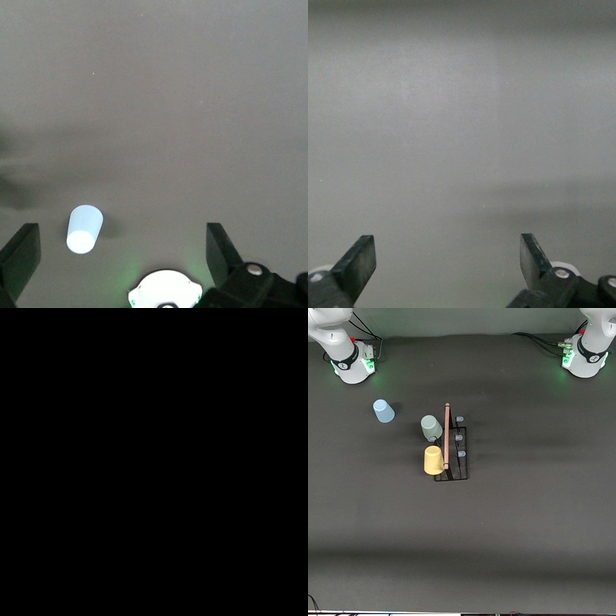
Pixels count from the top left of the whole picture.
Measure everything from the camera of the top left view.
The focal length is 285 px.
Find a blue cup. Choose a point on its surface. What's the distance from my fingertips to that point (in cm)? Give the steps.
Where the fingertips would meet: at (117, 236), depth ≈ 16.4 cm
Blue cup: at (84, 228), depth ≈ 58.1 cm
Forward = object depth - fingertip depth = 58.1 - 16.4 = 41.7 cm
Right of the fingertips ≈ -9.6 cm
Down from the fingertips ≈ 13.6 cm
Distance = √(forward² + right² + down²) = √(41.7² + (-9.6)² + 13.6²) = 44.9 cm
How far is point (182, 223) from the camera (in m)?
0.671
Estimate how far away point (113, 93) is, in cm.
56.6
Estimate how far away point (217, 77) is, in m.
0.561
